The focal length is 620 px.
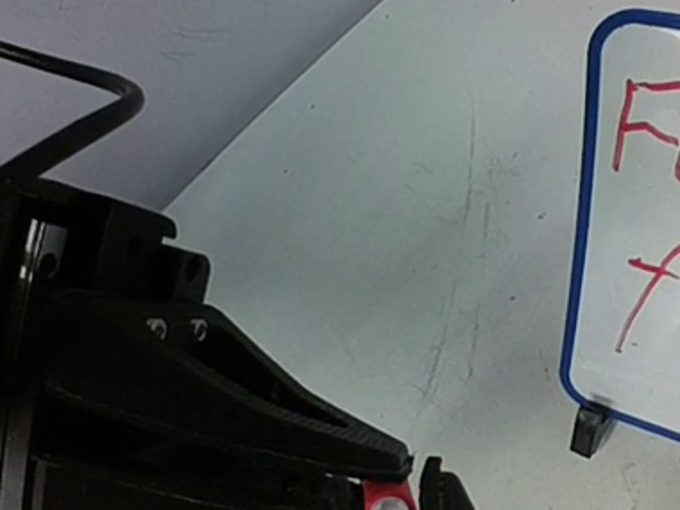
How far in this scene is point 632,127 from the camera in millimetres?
227

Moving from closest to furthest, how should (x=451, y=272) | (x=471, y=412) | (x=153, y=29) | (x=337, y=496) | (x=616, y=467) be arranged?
1. (x=337, y=496)
2. (x=616, y=467)
3. (x=471, y=412)
4. (x=451, y=272)
5. (x=153, y=29)

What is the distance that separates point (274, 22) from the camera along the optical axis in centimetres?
61.0

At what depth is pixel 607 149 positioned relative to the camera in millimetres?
239

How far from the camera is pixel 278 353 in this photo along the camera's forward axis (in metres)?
0.479

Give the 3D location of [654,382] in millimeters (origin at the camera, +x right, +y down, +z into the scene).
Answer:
(155, 67, 278)

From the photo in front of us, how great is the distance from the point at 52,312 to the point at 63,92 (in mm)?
479

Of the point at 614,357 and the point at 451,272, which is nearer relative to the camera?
the point at 614,357

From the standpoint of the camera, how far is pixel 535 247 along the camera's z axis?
40.9 centimetres

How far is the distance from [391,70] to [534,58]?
0.477 feet

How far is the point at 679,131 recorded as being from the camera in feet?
0.697

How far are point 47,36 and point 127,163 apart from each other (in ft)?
0.526

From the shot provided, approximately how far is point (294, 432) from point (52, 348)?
0.057m

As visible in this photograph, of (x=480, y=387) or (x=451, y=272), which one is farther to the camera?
(x=451, y=272)

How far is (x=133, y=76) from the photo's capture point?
0.565m

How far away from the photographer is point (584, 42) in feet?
1.550

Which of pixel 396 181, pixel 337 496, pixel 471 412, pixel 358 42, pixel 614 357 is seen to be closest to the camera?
pixel 337 496

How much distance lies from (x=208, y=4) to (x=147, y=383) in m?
0.519

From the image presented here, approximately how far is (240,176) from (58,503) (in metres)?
0.506

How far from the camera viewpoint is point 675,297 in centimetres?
24.9

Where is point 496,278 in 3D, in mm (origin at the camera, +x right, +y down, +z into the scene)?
(107, 17, 414)

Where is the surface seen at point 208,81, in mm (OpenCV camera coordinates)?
(-137, -176, 608)

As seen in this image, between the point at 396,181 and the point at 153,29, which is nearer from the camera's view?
the point at 396,181
